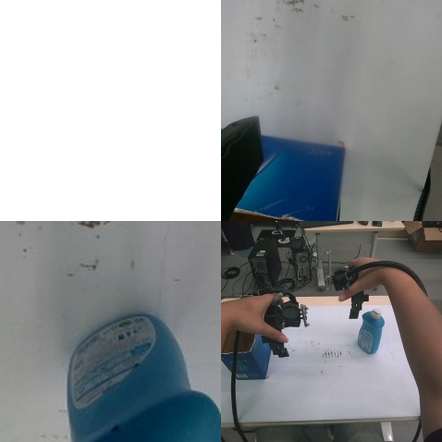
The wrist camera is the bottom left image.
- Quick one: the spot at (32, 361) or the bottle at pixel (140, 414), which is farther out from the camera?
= spot at (32, 361)
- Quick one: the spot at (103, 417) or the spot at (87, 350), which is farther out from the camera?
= spot at (87, 350)
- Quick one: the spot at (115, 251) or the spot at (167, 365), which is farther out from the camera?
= spot at (115, 251)
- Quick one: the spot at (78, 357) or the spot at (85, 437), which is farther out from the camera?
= spot at (78, 357)
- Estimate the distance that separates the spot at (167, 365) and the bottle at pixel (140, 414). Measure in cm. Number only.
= 6.2
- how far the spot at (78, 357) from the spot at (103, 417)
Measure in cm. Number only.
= 10.7
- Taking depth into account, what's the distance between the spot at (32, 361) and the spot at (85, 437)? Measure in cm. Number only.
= 15.3
